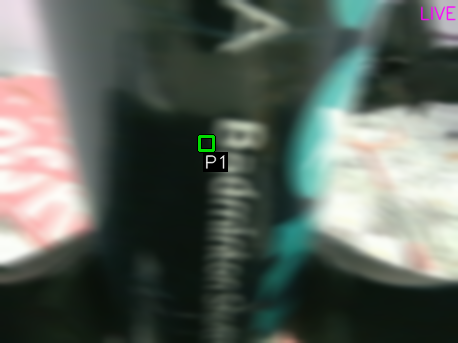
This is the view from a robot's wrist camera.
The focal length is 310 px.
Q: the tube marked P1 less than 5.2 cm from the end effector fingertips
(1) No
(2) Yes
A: (1)
